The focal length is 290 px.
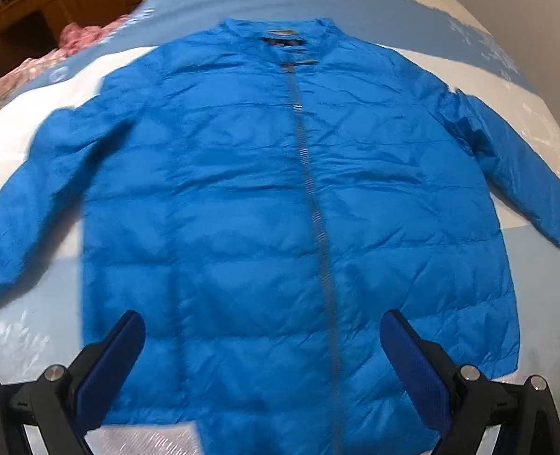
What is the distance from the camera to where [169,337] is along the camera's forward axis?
212 millimetres

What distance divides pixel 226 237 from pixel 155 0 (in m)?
0.61

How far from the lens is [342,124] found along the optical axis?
29.7cm

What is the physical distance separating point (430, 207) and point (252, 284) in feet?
0.63

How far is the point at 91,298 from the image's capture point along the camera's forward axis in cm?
21.8

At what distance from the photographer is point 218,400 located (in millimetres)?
195

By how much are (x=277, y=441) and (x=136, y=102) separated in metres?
0.38

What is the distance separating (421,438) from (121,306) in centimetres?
30.1

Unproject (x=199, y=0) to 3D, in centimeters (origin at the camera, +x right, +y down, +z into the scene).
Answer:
(-15.7, -47.5, 43.9)

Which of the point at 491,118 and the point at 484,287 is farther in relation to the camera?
the point at 491,118

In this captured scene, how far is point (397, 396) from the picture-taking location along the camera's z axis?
0.20 meters

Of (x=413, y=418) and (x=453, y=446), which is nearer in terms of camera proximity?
(x=453, y=446)

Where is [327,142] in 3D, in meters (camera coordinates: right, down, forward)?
(0.049, -0.088, 0.286)

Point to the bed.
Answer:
[542,348]

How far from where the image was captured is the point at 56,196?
24.4cm

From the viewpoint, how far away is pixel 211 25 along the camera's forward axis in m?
0.39

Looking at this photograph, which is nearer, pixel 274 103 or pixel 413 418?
pixel 413 418

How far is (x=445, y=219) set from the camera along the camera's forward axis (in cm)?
26.4
